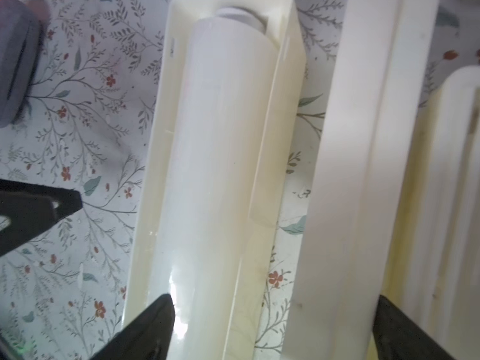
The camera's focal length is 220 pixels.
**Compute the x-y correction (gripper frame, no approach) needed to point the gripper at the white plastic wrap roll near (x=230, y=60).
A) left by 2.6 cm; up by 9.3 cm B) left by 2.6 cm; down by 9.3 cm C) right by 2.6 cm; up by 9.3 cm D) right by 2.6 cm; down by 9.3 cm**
A

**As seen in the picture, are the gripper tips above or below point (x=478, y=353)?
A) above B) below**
A

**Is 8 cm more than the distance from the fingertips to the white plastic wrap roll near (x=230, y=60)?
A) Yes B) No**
B

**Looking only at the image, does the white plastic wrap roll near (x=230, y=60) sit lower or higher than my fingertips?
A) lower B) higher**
B

